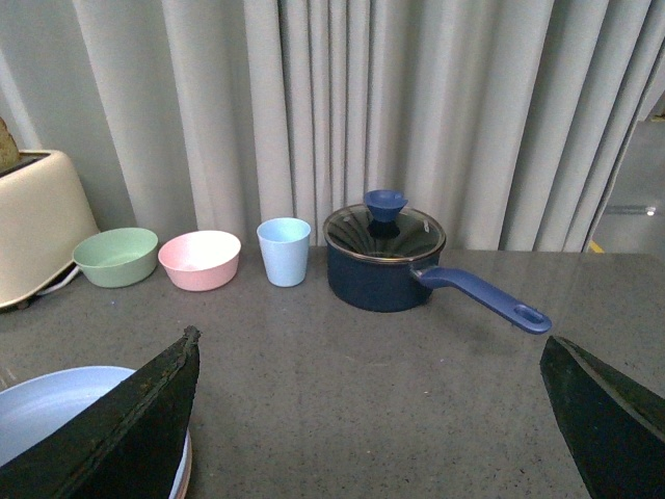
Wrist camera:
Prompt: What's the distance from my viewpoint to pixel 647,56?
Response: From the lens, pixel 647,56 is about 20.7 in away.

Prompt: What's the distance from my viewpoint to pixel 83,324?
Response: From the lens, pixel 83,324 is about 20.8 in away.

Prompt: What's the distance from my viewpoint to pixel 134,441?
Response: From the lens, pixel 134,441 is about 2.8 in away.

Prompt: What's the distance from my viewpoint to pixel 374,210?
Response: From the lens, pixel 374,210 is about 21.8 in away.

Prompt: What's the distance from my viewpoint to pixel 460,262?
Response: From the lens, pixel 460,262 is about 26.9 in away.

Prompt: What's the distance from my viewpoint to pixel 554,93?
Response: From the lens, pixel 554,93 is about 22.7 in away.

